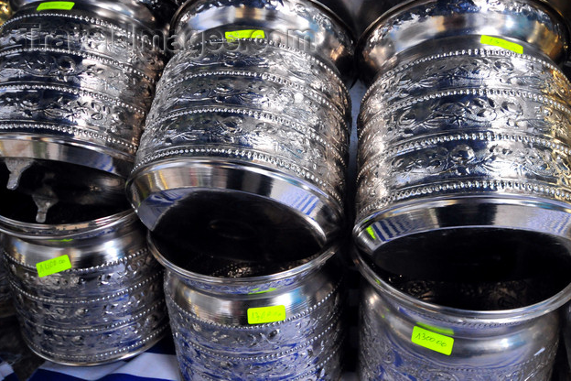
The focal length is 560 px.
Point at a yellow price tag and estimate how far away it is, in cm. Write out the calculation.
Pixel: (244, 34)
Opposite edges: (224, 36), (263, 33)
Size in the image = √((263 − 224)² + (36 − 33)²) = 39 px
Real size ≈ 2.6 cm
Distance from the camera = focal length × real size / size in the image = 560 × 2.6 / 39 = 37.3 cm
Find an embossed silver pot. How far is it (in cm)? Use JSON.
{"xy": [472, 136], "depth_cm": 30.4}
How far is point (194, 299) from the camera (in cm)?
38.4
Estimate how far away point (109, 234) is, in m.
0.44
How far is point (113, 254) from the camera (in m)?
0.44
